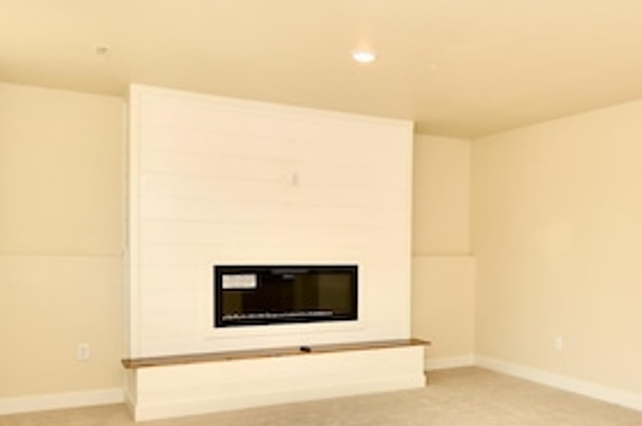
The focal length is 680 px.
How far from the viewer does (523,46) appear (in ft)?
12.6

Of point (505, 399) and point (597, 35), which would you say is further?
point (505, 399)

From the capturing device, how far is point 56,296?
5733 mm

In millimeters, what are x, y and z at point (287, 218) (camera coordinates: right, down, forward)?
(-233, 60, 5987)

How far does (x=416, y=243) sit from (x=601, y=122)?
7.88ft

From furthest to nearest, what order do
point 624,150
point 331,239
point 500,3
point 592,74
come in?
point 331,239
point 624,150
point 592,74
point 500,3

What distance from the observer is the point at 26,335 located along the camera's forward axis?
564 centimetres

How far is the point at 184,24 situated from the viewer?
3.94 m

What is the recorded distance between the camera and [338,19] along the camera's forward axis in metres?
3.63

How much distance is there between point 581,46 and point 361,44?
4.18 feet

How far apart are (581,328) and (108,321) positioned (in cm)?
387

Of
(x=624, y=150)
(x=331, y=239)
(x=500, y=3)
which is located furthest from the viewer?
(x=331, y=239)

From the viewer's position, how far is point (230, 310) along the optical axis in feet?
18.9

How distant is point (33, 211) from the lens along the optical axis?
5828mm

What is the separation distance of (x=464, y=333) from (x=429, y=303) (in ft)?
1.75

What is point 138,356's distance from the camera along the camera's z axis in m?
5.49

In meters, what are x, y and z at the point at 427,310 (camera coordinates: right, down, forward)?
(1.11, 1.00, 6.83)

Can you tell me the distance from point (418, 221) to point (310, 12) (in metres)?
3.77

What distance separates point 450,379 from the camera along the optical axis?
623 cm

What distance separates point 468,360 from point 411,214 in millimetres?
1711

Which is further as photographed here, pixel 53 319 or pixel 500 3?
pixel 53 319

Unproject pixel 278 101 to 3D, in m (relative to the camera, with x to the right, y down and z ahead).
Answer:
(-0.29, -0.89, 5.84)

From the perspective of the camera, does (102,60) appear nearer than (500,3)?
No
